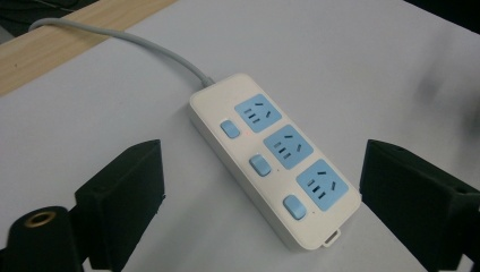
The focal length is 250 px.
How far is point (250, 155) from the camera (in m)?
0.207
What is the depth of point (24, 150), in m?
0.212
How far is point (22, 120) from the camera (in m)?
0.225
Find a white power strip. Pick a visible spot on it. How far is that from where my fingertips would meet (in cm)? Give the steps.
Where the fingertips would meet: at (261, 152), depth ≈ 11.4 cm
White power strip: at (306, 198), depth ≈ 19.4 cm
Ahead = object depth - fingertip depth = 19.4 - 11.4 = 8.0 cm
Right of the fingertips ≈ 4.3 cm
Down from the fingertips ≈ 4.2 cm
Straight-line distance = √(ahead² + right² + down²) = √(8.0² + 4.3² + 4.2²) = 10.0 cm
